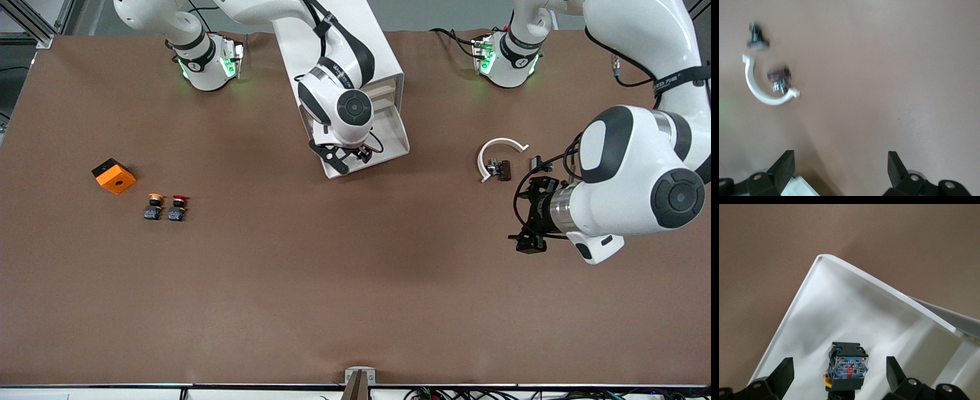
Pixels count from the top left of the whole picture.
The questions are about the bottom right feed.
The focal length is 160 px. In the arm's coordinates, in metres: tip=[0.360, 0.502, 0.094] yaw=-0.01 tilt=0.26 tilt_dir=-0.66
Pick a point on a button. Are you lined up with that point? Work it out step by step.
Button: at (848, 367)
Spot straight below the gripper: (839, 360)
Error right in the image ≈ 0.007 m
Error up in the image ≈ -0.001 m
Image right, in the arm's axes = (cos(yaw), sin(yaw)) = (cos(-0.01), sin(-0.01)) = (1.000, -0.010)
Image up, in the arm's axes = (-sin(yaw), cos(yaw)) = (0.010, 1.000)
Move = error right · image right + error up · image up = 0.007 · (1.000, -0.010) + (-0.001) · (0.010, 1.000) = (0.007, -0.001) m
Target = tip + move = (0.360, 0.502) + (0.007, -0.001) = (0.367, 0.501) m
Distance to move = √(0.007² + (-0.001)²) = 0.007 m
Lined up (within 0.02 m)? 0.007 < 0.02, so yes
